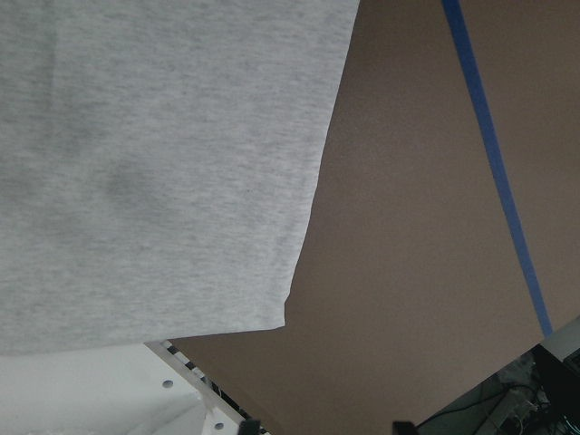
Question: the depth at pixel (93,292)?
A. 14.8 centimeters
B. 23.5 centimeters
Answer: B

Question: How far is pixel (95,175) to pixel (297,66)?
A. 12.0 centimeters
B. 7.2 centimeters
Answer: A

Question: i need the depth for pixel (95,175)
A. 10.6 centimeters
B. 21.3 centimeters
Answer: B

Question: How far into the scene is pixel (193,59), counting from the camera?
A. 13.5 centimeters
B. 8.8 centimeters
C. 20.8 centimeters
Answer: C

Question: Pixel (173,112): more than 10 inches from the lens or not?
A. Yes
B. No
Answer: B

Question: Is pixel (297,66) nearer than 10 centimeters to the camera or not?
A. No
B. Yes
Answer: A

